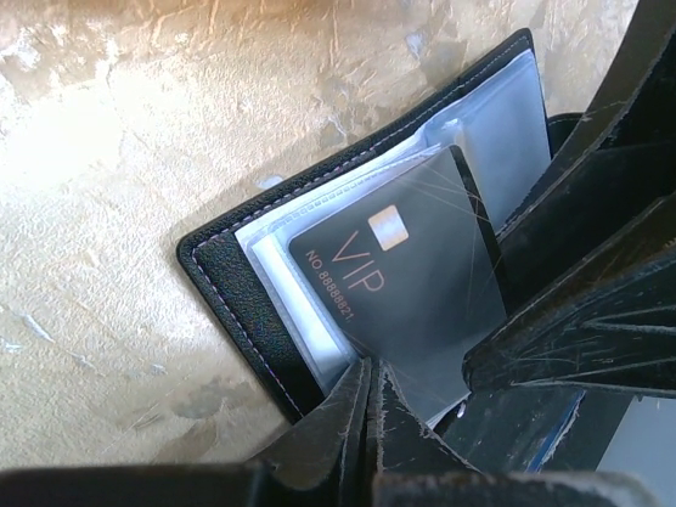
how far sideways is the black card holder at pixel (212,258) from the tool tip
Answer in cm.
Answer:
Probably 3.7 cm to the left.
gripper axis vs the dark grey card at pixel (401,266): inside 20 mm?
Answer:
no
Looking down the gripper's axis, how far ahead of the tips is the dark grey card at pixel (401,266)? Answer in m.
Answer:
Something like 0.017 m.
